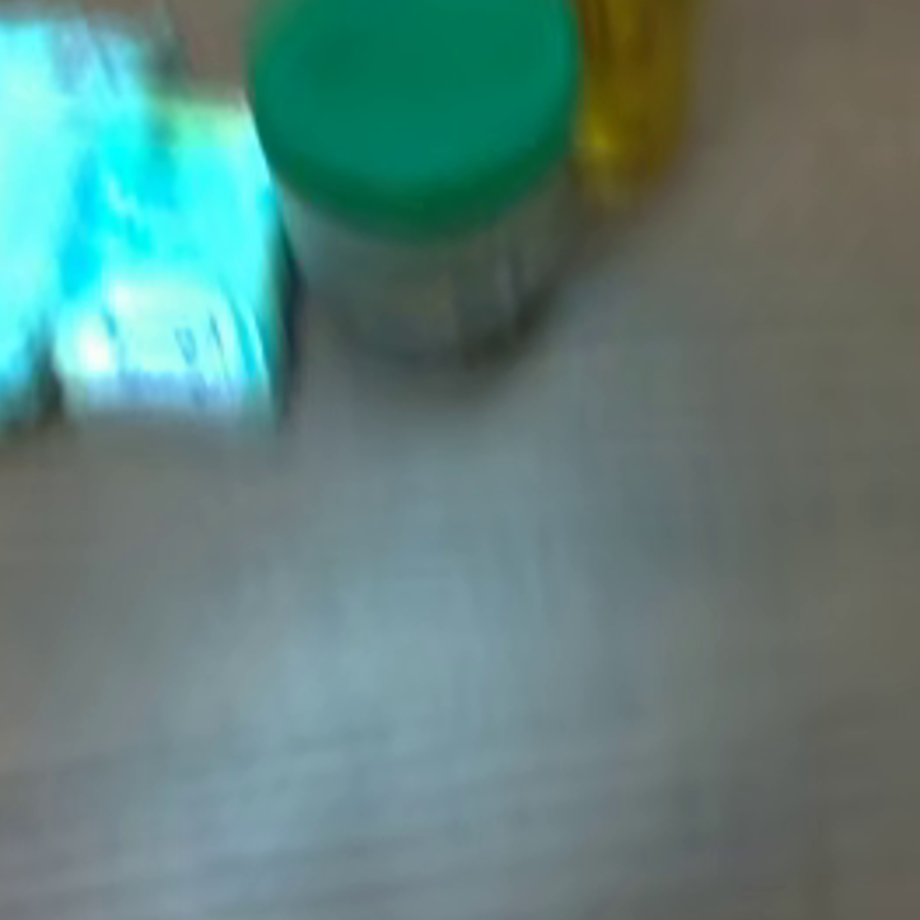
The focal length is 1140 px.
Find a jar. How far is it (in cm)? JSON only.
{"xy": [411, 29], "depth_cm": 21.4}
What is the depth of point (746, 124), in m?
0.30
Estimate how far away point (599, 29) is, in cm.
23.9
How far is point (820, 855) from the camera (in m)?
0.23
